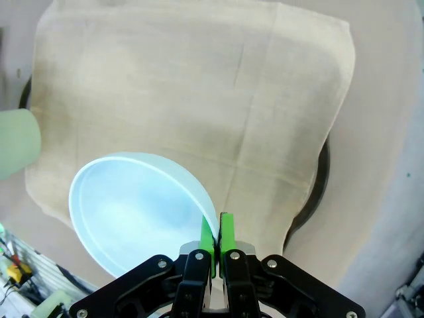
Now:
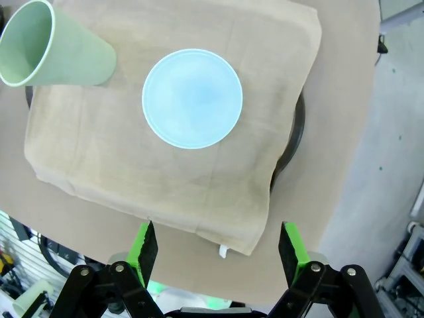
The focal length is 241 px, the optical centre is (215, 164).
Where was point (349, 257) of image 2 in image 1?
[371, 265]
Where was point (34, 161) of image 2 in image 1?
[36, 199]
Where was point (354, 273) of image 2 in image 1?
on the gripper
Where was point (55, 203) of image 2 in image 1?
[63, 236]
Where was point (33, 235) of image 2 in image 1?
hidden
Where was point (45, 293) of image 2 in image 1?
[61, 305]
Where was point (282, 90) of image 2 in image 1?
[303, 133]
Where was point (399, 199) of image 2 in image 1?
out of view
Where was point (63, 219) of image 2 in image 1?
[72, 251]
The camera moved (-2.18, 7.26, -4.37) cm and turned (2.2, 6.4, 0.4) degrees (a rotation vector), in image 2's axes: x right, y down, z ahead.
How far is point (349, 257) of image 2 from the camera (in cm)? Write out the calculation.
Match in image 1: (371, 265)
Lens distortion: too large to triangulate
Depth by eye ≈ 135.8 cm
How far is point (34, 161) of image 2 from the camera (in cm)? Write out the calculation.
Match in image 1: (36, 199)
Lens distortion: too large to triangulate
Depth by eye ≈ 31.7 cm
